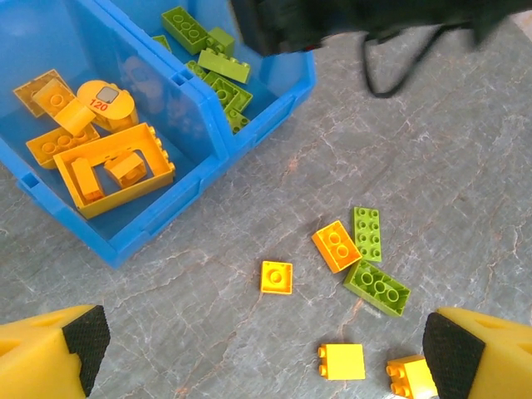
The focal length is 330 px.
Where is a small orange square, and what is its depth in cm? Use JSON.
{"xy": [276, 280], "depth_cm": 34.2}
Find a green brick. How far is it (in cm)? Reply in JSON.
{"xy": [371, 284], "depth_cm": 34.9}
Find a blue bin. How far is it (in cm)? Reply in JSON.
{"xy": [87, 39], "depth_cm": 34.7}
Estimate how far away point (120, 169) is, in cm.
33.0
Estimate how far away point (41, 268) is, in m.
0.314
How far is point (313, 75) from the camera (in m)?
0.386
